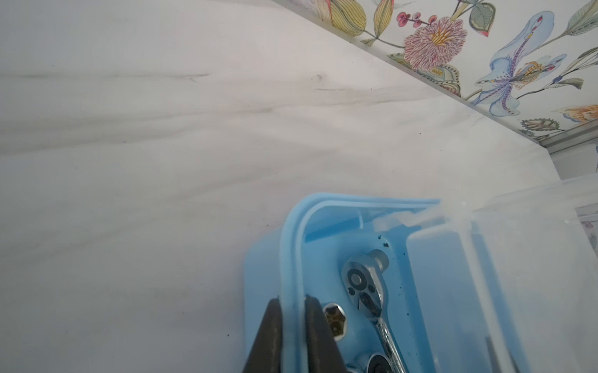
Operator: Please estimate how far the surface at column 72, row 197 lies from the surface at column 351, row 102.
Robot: Approximately 245 mm.
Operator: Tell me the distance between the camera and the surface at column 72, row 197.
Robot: Roughly 127 mm.
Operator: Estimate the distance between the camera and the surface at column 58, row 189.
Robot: It's roughly 125 mm from the lens.
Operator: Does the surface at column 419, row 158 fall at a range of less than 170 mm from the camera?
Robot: nope
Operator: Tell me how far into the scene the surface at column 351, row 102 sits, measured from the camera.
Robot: Approximately 267 mm.
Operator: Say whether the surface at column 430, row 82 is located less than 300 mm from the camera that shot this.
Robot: nope
